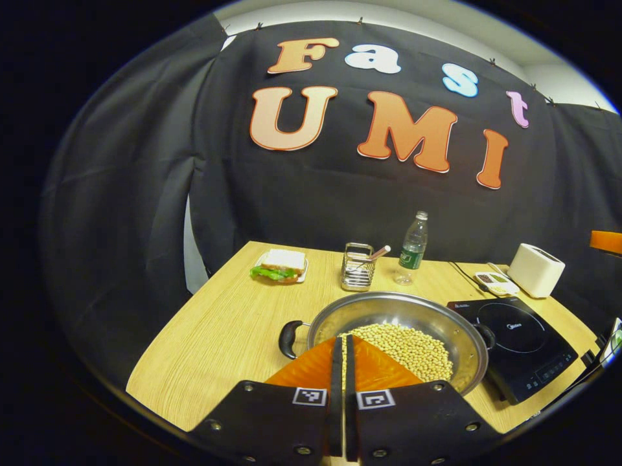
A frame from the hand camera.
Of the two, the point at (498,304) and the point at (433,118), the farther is the point at (433,118).
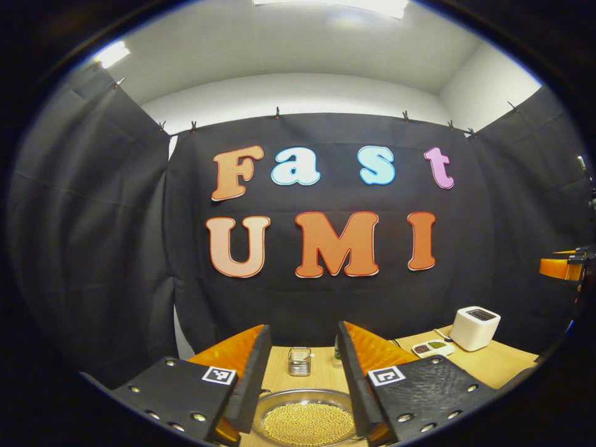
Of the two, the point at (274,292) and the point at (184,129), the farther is the point at (184,129).
